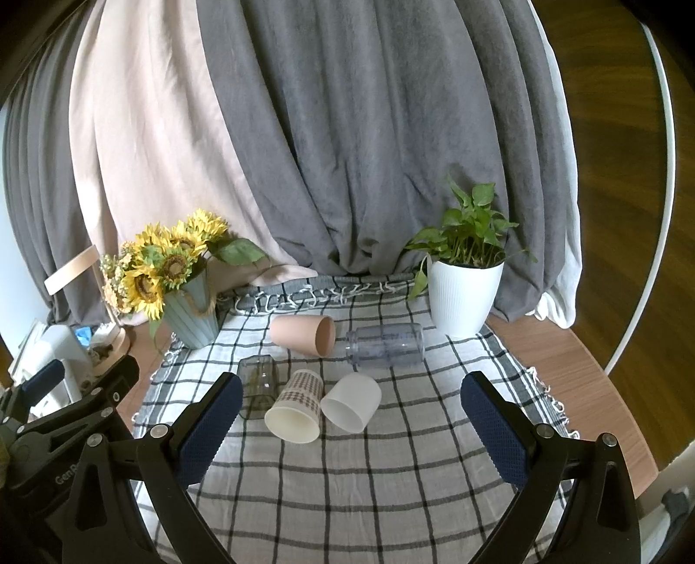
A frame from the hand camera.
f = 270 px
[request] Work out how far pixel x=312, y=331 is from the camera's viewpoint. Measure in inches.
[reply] 16.9
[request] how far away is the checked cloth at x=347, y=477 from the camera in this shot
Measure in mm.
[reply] 274
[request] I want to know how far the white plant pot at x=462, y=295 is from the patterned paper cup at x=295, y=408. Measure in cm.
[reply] 30.4
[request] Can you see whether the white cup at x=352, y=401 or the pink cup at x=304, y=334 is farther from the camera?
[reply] pink cup
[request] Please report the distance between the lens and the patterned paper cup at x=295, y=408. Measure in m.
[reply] 0.296
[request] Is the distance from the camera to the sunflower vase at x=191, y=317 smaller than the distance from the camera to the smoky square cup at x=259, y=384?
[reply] no
